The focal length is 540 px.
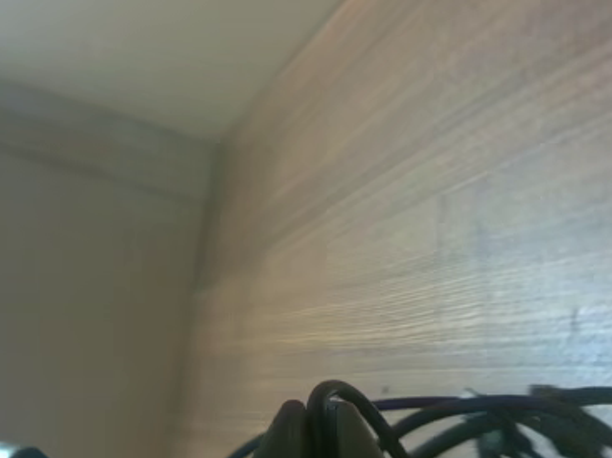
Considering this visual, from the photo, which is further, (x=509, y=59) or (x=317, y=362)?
(x=317, y=362)

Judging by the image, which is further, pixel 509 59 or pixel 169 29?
pixel 169 29

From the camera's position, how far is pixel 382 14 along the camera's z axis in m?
0.514

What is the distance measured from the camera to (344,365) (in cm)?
43.9

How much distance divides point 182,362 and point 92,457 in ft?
0.596

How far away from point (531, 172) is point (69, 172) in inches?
30.02

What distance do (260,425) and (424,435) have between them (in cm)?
26.8

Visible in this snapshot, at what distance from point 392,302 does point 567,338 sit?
0.151 m

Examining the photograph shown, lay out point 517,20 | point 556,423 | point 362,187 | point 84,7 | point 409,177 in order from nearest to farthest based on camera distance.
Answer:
point 556,423
point 517,20
point 409,177
point 362,187
point 84,7

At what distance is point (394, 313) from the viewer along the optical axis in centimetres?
39.3

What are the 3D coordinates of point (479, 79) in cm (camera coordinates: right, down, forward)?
(11.9, -10.2, 36.5)

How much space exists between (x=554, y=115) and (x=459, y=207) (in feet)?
0.274

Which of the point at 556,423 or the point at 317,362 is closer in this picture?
the point at 556,423

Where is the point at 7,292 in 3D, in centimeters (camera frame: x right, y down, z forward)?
(-43.7, 9.3, 80.1)

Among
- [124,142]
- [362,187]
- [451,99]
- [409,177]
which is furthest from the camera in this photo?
[124,142]

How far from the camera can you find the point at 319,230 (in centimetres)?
53.4

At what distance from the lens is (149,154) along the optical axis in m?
0.923

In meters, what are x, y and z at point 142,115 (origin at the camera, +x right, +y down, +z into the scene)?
(-0.270, -0.188, 0.902)

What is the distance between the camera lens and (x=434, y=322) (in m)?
0.351

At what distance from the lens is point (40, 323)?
0.808m

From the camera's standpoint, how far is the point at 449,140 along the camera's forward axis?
378 millimetres

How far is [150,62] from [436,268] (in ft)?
1.860

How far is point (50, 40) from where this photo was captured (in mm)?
742
